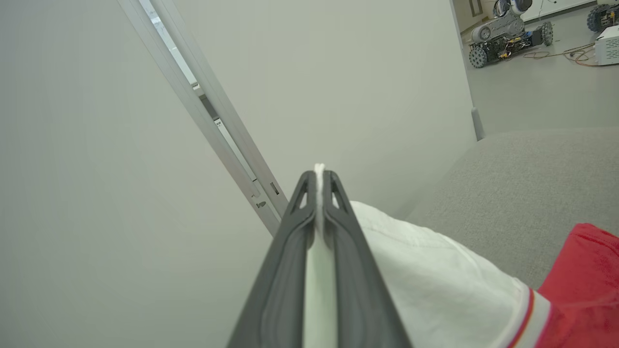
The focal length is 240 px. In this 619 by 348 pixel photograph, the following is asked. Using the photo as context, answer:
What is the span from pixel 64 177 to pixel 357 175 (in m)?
0.663

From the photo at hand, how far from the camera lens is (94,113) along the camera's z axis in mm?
398

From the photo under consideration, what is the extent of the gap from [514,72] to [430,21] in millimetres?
1631

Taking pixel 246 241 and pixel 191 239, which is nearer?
pixel 191 239

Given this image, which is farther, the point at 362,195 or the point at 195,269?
the point at 362,195

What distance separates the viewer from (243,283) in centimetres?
56.4

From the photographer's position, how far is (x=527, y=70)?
5.850 feet

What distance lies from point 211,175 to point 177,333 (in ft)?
1.153

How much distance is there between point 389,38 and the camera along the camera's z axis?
75.2cm

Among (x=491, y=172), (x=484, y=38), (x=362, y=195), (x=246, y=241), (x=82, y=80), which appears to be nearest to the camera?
(x=82, y=80)

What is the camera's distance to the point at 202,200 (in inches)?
19.84

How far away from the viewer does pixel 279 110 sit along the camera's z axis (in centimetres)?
57.9

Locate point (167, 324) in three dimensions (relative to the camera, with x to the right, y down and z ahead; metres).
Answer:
(-0.301, 0.337, 0.483)

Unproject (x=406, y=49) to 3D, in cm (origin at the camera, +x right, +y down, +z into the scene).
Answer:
(33.2, -39.9, 79.7)

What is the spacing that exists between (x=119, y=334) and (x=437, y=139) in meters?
1.104

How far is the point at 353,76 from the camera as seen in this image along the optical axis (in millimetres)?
689

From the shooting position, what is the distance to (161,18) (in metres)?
0.444
